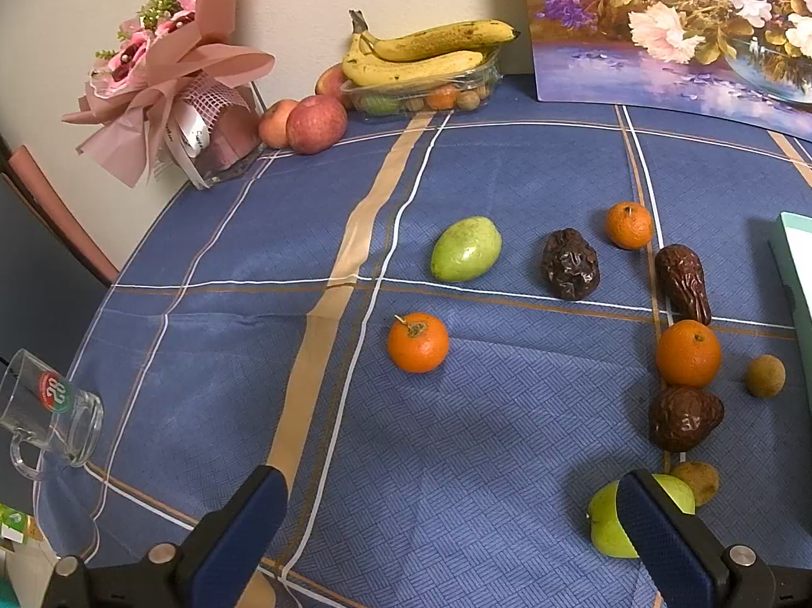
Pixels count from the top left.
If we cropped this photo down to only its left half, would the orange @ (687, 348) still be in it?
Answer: no
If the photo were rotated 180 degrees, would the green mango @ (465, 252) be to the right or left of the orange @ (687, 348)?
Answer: right
